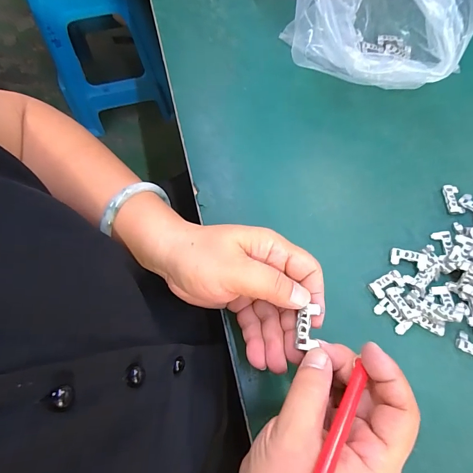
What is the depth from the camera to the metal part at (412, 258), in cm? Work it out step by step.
Opposite edges: (390, 254), (429, 263)
True size across the view ≈ 3.6 cm
Size in the image = √((429 − 390)² + (263 − 254)²) = 40 px
Focal length ≈ 330 px
Distance from the camera = focal length × true size / size in the image = 330 × 3.6 / 40 = 29.7 cm
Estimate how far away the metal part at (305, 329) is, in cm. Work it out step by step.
Opposite edges: (309, 303), (307, 351)
True size across the view ≈ 3.1 cm
Size in the image = √((309 − 307)² + (351 − 303)²) = 48 px
Distance from the camera = focal length × true size / size in the image = 330 × 3.1 / 48 = 21.3 cm
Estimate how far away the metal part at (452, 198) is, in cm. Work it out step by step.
Opposite edges: (447, 184), (456, 214)
True size across the view ≈ 3.1 cm
Size in the image = √((456 − 447)² + (214 − 184)²) = 31 px
Distance from the camera = focal length × true size / size in the image = 330 × 3.1 / 31 = 33.0 cm
